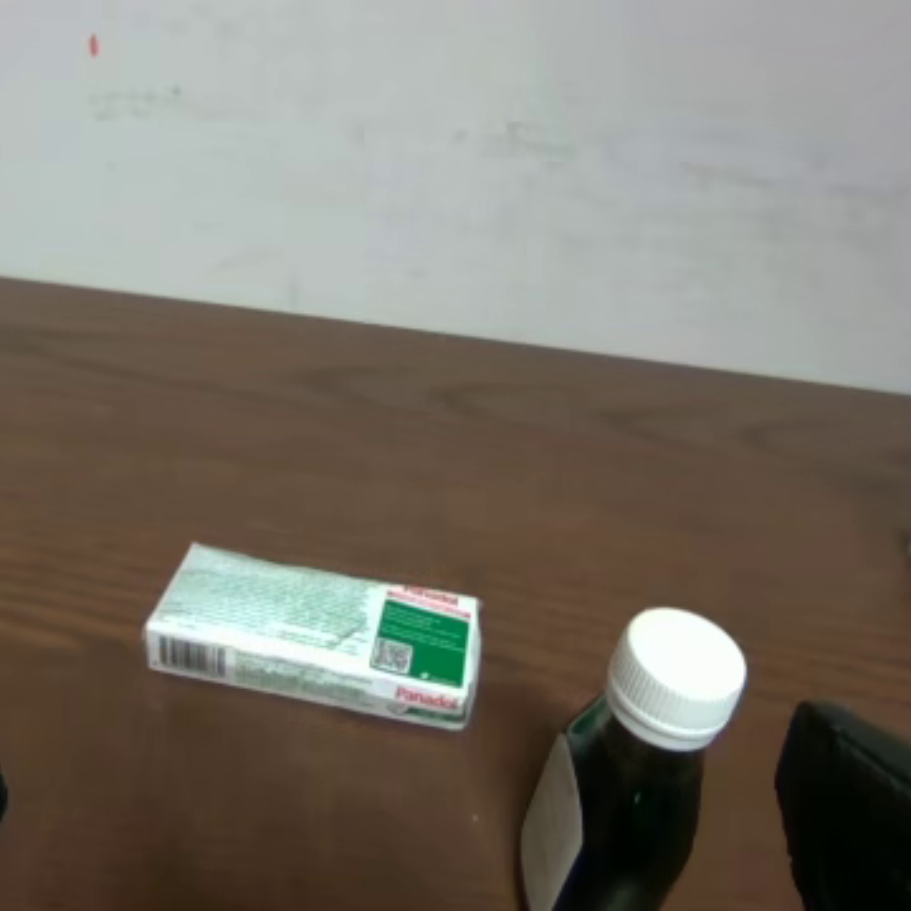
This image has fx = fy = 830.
Input: Treating the picture as a map oriented with north at the top, which is further south: the white cap near [676, 679] or the white-capped bottle near [608, 826]?
Output: The white-capped bottle.
Input: Which half of the photo would you search to find the white cap near [676, 679], left or right?
Output: Right.
